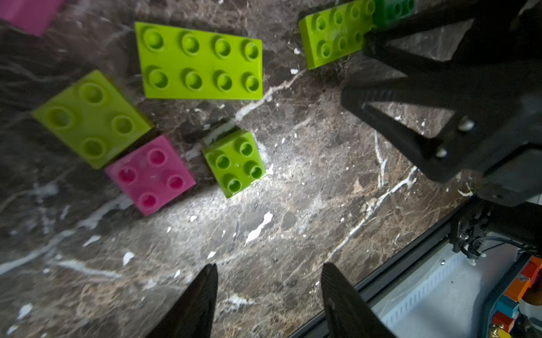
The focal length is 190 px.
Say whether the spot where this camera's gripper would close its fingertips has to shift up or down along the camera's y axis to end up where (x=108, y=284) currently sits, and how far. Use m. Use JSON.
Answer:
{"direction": "down", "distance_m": 0.023}

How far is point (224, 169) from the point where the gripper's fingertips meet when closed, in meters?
0.058

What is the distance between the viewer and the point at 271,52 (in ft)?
0.442

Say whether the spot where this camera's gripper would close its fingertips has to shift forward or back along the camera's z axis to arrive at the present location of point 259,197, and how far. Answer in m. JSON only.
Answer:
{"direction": "forward", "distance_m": 0.061}

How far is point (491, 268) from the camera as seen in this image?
443mm

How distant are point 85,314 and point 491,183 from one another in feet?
0.825

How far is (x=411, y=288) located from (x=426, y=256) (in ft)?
0.171

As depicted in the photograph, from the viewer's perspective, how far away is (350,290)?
75mm

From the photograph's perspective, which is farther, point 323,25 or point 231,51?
point 323,25

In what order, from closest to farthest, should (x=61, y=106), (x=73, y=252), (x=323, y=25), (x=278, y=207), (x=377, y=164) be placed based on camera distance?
1. (x=61, y=106)
2. (x=73, y=252)
3. (x=323, y=25)
4. (x=278, y=207)
5. (x=377, y=164)

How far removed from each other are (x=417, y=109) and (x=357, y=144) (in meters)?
0.093

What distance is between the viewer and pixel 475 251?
0.342m

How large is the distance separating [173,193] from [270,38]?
0.377 ft

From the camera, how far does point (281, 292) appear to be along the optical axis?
0.190 meters

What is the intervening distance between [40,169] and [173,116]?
70mm

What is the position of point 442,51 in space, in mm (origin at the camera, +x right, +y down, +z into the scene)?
(196, -118, 211)

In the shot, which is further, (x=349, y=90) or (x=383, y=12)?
(x=383, y=12)

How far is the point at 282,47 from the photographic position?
137 millimetres

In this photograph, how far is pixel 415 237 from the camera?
279 millimetres

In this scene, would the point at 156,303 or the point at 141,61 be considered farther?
the point at 156,303

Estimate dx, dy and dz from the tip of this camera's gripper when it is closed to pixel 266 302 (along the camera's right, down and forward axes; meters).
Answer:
(0.000, 0.075, 0.089)

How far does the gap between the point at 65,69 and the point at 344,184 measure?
0.214 m

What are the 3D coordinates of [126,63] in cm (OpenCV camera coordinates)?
(-7.7, -5.2, 10.4)

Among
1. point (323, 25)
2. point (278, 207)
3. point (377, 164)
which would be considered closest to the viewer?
point (323, 25)

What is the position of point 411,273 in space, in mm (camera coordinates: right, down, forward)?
(222, 158, 290)

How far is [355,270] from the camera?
0.769 ft

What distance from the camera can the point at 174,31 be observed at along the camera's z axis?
9.4 centimetres
